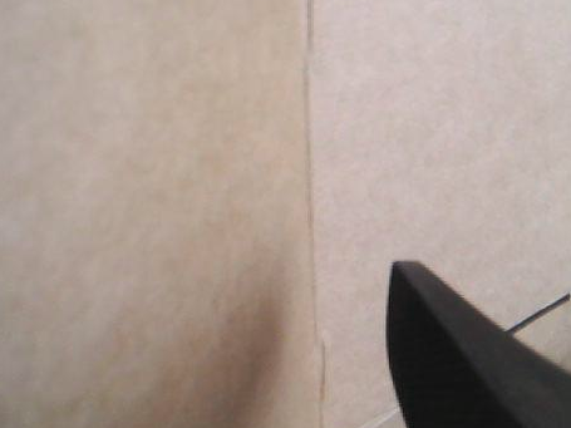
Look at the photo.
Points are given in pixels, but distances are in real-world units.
* **direct distance the spot at pixel (x=537, y=173)–the spot at pixel (x=84, y=392):** 17 cm
* **direct distance the spot at pixel (x=35, y=29)–the spot at pixel (x=423, y=293):** 8 cm
* **direct distance the spot at pixel (x=318, y=54)–the spot at pixel (x=227, y=142):** 3 cm
* **range to the spot at pixel (x=318, y=54):** 15 cm
* **the spot at pixel (x=84, y=392) distance from lens:** 10 cm
* **depth reading for the spot at pixel (x=537, y=173):** 22 cm
* **the spot at pixel (x=35, y=29) distance from viewpoint:** 11 cm
* **shallower of the spot at pixel (x=423, y=293) and the spot at pixel (x=227, y=142):** the spot at pixel (x=423, y=293)
